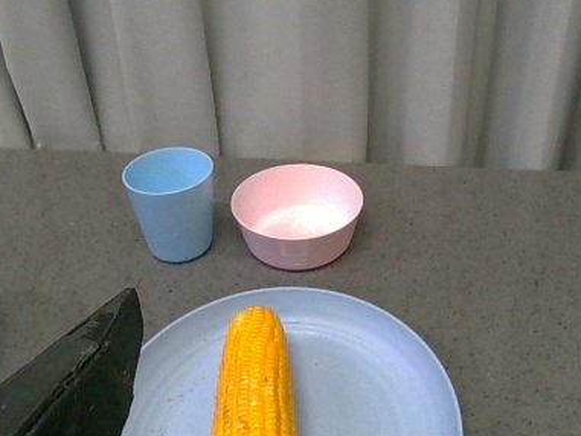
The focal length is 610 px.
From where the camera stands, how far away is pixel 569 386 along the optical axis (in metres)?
0.423

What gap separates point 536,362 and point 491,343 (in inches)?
1.33

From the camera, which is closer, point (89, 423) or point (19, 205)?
point (89, 423)

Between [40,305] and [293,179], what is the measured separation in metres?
0.249

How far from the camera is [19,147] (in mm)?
750

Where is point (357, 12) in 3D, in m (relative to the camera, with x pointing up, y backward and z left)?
(0.209, -0.601, -0.068)

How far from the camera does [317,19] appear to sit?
59.0 centimetres

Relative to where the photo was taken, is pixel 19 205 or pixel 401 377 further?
pixel 19 205

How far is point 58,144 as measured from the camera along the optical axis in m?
0.735

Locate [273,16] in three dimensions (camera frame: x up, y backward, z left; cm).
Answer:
(20.4, -60.1, 1.7)

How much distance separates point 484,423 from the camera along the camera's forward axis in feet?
1.326

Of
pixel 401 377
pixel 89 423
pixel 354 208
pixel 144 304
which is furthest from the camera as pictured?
pixel 354 208

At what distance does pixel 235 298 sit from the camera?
1.536 feet

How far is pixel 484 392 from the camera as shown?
1.391ft

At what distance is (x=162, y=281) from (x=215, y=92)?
9.63 inches

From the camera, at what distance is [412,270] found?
0.531 metres

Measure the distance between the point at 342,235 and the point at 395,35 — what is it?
0.239 m

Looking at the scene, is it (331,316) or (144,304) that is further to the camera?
(144,304)

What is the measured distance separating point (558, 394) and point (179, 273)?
1.046ft

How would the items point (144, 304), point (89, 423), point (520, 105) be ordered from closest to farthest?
point (89, 423) → point (144, 304) → point (520, 105)

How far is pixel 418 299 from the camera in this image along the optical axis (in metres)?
0.500

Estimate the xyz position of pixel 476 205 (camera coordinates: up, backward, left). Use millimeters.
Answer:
(13, -610, -190)
